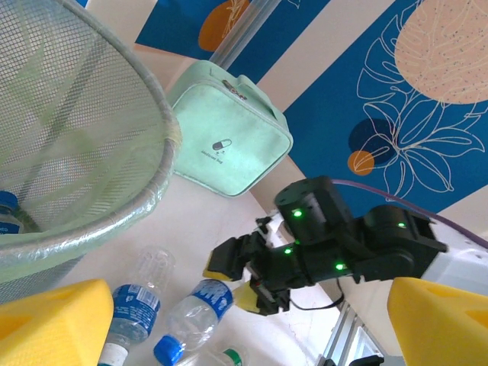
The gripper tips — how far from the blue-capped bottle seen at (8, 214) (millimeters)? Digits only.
394

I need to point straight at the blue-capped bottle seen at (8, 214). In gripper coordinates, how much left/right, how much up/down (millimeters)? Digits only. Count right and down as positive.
(-290, 120)

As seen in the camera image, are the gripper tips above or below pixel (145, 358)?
above

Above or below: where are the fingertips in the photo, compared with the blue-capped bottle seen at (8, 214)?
below

